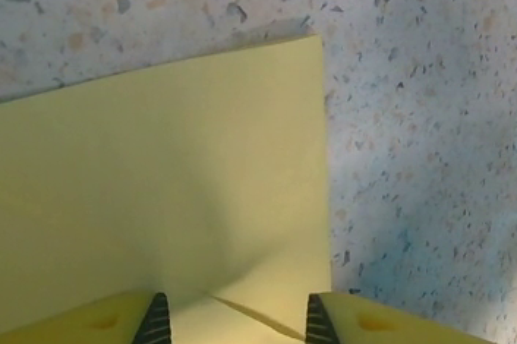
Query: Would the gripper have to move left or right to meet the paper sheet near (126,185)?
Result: left
